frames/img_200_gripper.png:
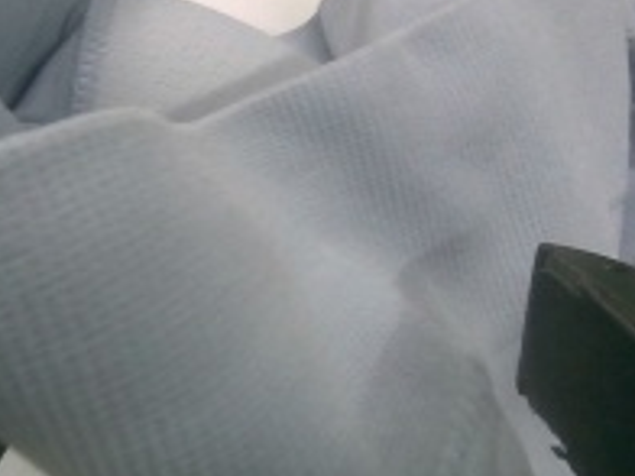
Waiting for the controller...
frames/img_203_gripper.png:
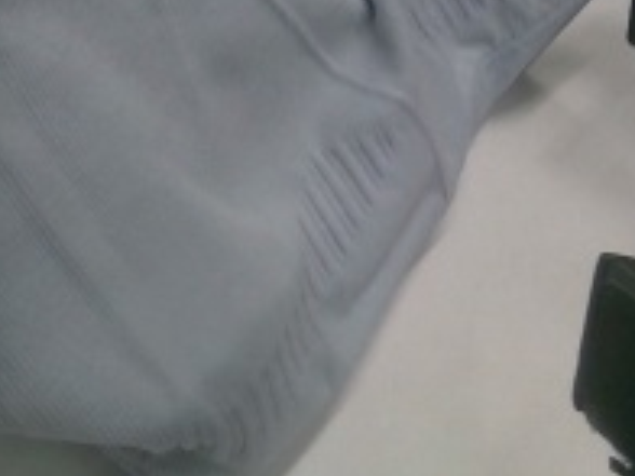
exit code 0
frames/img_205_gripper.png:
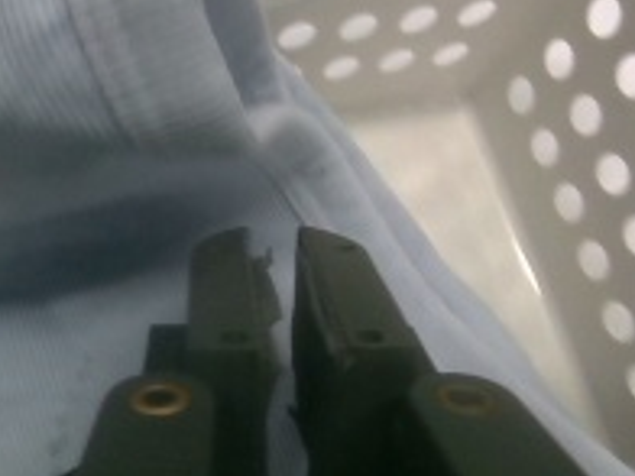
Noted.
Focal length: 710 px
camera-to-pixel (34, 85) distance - 3.1 inches
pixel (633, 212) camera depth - 6.4 inches
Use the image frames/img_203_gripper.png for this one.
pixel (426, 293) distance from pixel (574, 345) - 1.9 inches
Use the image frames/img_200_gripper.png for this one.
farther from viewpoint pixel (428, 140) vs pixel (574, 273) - pixel (428, 140)
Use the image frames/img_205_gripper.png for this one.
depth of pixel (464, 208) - 7.8 inches
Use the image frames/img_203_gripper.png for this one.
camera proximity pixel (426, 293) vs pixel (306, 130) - pixel (306, 130)
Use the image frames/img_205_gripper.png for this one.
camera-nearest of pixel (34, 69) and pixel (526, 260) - pixel (34, 69)
